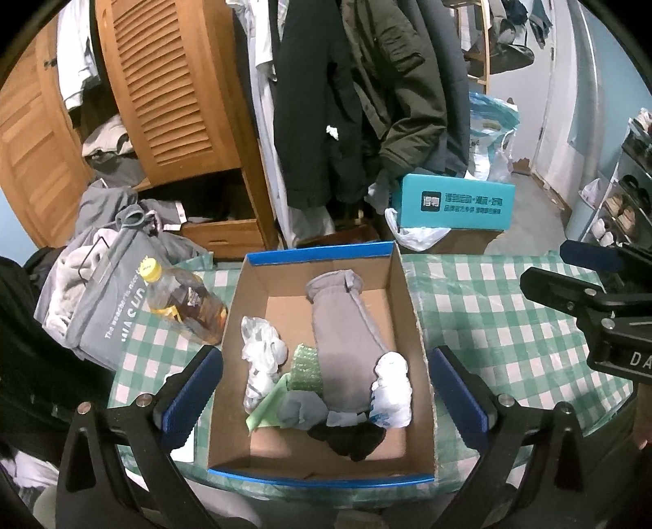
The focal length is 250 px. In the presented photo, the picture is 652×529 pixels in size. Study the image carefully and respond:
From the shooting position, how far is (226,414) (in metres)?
0.24

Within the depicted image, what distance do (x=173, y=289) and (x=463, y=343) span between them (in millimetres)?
436

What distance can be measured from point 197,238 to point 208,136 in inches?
17.35

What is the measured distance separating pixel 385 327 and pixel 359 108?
489 mm

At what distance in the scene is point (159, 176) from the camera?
0.68 metres

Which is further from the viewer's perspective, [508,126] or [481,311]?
[508,126]

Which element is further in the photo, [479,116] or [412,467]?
[479,116]

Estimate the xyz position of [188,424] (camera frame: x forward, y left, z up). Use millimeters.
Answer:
(70, 50, -55)

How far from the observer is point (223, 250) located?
0.94 metres

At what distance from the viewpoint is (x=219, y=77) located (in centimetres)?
44.7

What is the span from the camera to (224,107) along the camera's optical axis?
51.3 cm

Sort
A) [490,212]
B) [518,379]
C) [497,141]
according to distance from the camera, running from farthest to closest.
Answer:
[490,212]
[497,141]
[518,379]

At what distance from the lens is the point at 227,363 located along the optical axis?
10.75 inches

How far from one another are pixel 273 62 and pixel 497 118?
569 millimetres

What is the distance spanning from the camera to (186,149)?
609 mm

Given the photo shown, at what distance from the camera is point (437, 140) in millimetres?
486

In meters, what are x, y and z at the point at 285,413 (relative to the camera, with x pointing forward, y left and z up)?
(0.270, 0.047, -0.172)
